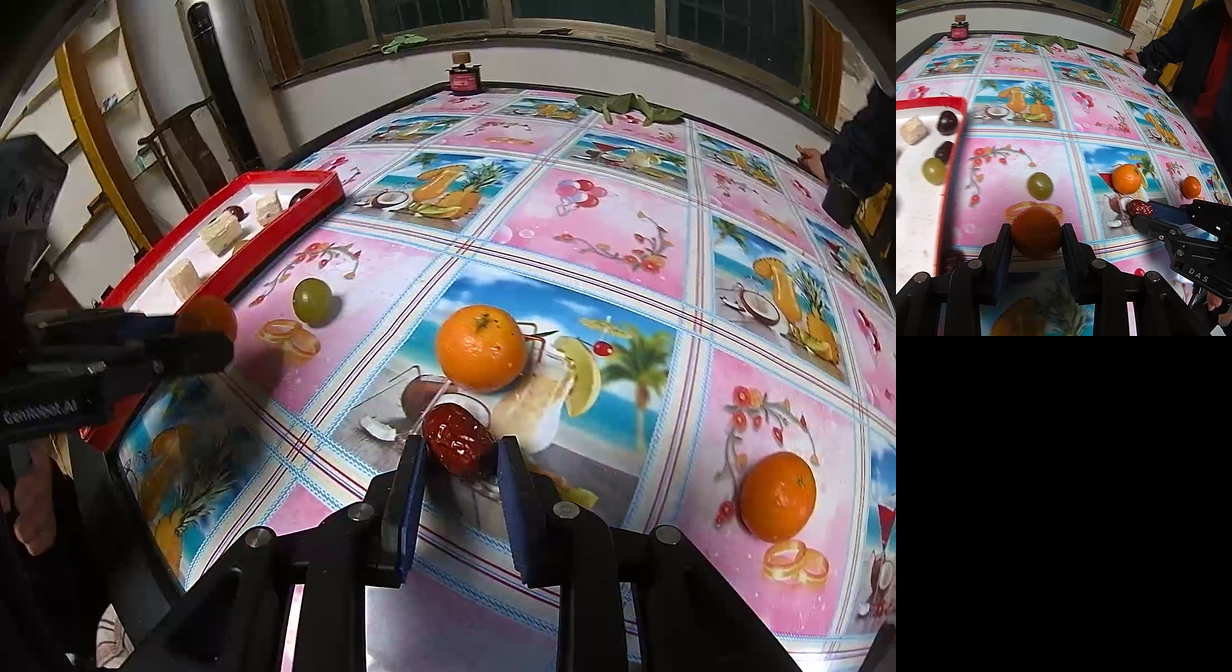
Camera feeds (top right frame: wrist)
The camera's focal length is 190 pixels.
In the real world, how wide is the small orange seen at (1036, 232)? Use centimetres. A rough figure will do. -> Around 3 cm, I'd say.
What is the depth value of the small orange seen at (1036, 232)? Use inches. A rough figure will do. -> I'd say 4 in.
